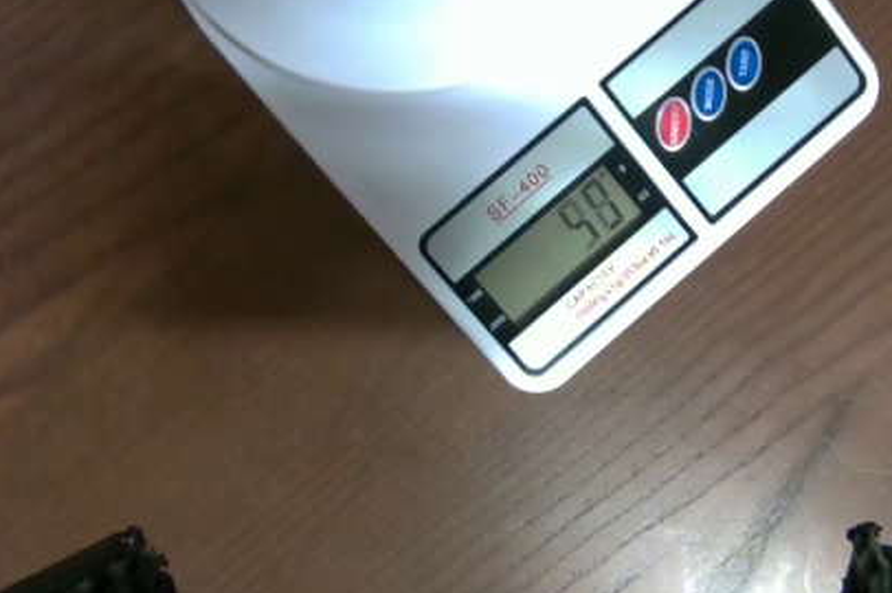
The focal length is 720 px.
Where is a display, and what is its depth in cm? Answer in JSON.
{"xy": [589, 218], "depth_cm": 21.7}
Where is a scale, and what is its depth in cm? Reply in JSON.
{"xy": [561, 97], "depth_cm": 21.3}
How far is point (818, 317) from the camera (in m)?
0.238
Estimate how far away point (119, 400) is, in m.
0.231
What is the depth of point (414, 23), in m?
0.195
